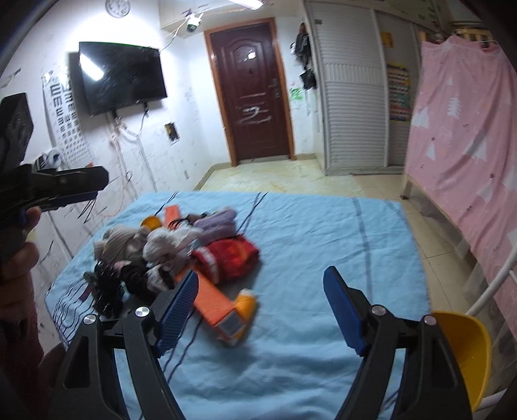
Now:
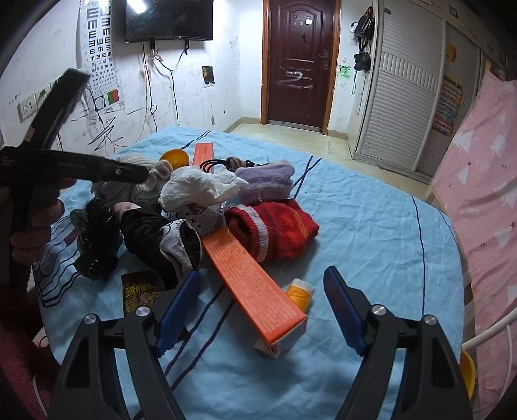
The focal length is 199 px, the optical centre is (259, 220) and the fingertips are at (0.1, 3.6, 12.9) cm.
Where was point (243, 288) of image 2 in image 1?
[202, 302]
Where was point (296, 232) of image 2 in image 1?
[239, 257]
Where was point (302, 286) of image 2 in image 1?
[247, 294]
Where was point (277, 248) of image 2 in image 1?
[225, 271]
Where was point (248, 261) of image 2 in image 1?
[207, 284]
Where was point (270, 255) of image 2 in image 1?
[221, 277]
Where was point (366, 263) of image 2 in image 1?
[305, 267]
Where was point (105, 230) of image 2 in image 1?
[110, 282]
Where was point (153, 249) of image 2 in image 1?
[144, 287]
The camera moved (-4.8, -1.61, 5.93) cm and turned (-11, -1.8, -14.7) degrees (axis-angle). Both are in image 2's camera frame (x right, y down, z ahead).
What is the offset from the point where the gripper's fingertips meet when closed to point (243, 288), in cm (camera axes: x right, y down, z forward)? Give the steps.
Match in image 1: (202, 302)
Lens distortion: too large to triangulate
Depth by eye ~ 10.5 cm
Right of the camera = (x - centre x) * depth / focal length = (243 - 259) * 10.5 / 199 = -0.8 cm
Down from the camera = (y - centre y) * depth / focal length = (288 - 220) * 10.5 / 199 = 3.6 cm
Offset = (right, down, depth) - fingertips = (-0.8, 3.6, 10.5) - (0.1, 3.6, 12.9) = (-0.9, 0.0, -2.4) cm
If I closed now, would that point be between the fingertips? yes
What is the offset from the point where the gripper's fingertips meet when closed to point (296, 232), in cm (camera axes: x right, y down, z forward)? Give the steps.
Match in image 1: (239, 257)
Lens distortion: small
Corrected for the turn = (239, 257) rotated by (11, 1.8, 14.7) degrees = (242, 213)
Parallax in x = 242 - 296 = -54 px
Pixels from centre = 242 - 259 = -17 px
Depth = (focal length * move right - pixels from centre * move ahead) / parallax = (199 * (-4.8) - (-17) * 5.93) / (-54) = (-955.2 - (-100.81)) / (-54) = -854.39 / (-54) = 15.8 cm
Right of the camera = (x - centre x) * depth / focal length = (296 - 259) * 15.8 / 199 = 2.9 cm
Down from the camera = (y - centre y) * depth / focal length = (232 - 220) * 15.8 / 199 = 1.0 cm
Offset = (right, down, depth) - fingertips = (2.9, 1.0, 15.8) - (0.1, 3.6, 12.9) = (2.8, -2.6, 2.9) cm
If I closed now, would that point be between the fingertips? no
